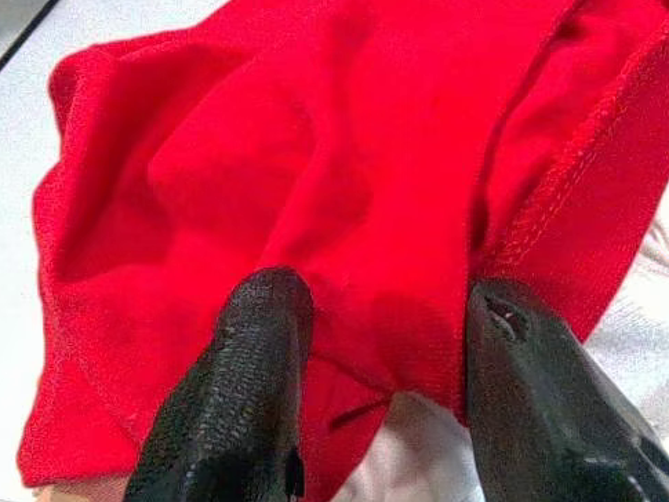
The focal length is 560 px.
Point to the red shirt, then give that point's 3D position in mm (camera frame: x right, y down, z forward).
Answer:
[344,139], at (2, -23, 119)

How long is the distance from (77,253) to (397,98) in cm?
8.1

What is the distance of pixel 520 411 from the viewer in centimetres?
6.7

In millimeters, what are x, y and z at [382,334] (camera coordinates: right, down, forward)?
(8, 15, 97)

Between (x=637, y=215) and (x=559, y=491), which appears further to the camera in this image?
(x=637, y=215)

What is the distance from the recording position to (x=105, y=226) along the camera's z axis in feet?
0.439

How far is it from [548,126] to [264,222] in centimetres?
6.1

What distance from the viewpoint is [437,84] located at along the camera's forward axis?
118 millimetres

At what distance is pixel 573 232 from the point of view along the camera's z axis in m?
0.102

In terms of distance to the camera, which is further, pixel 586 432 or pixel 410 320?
pixel 410 320

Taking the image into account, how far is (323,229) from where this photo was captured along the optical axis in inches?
4.37

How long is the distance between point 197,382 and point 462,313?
42 millimetres

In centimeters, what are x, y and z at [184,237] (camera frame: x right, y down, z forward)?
(-3.5, -0.3, 13.1)

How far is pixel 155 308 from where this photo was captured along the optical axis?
12.0cm

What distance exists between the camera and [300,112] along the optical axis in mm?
126

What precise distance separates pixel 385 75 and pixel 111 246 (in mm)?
75

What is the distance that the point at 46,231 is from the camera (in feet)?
0.443

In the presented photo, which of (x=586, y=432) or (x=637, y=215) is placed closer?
(x=586, y=432)
